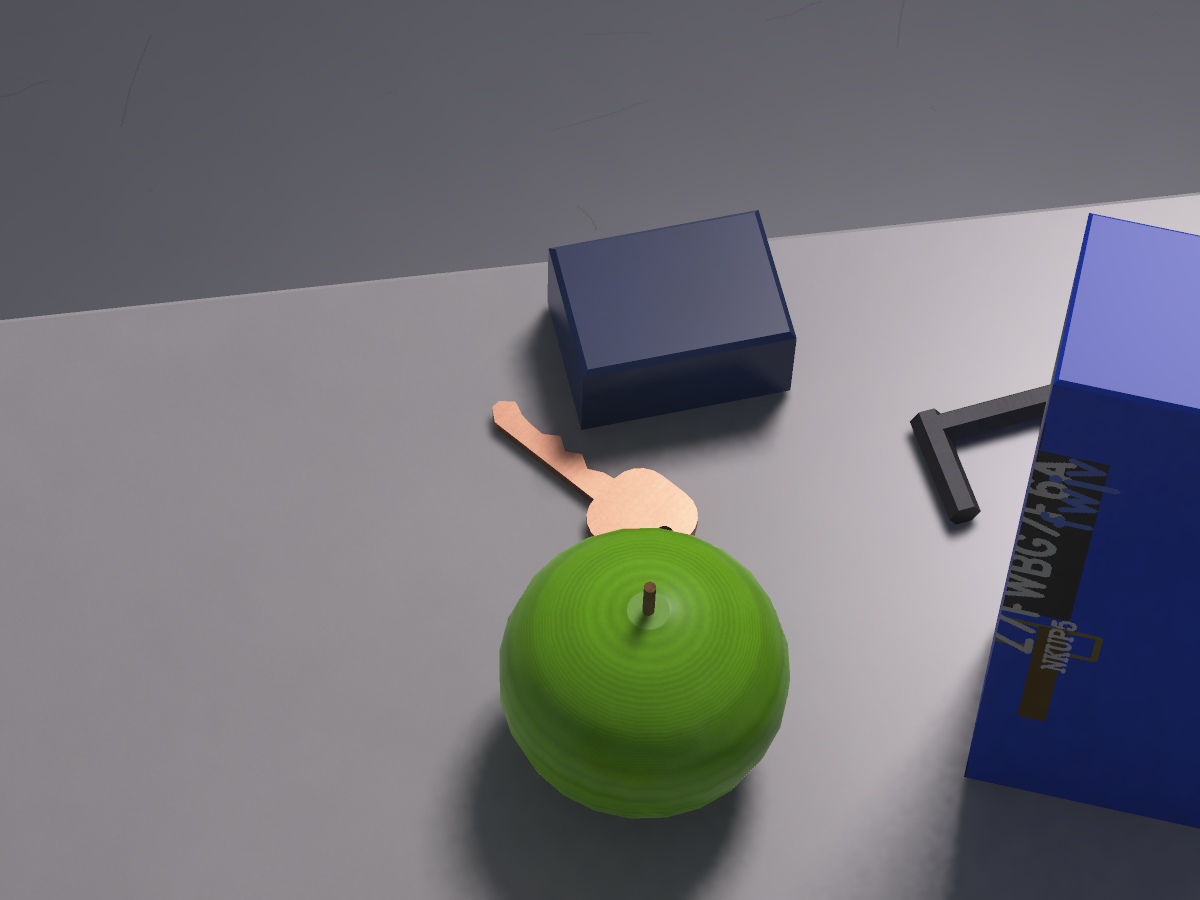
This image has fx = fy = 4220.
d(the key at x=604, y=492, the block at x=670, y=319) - 4 cm.
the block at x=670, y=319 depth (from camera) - 93 cm.
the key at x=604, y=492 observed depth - 93 cm.
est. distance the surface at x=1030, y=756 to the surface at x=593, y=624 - 10 cm.
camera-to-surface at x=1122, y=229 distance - 78 cm.
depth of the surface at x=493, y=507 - 94 cm.
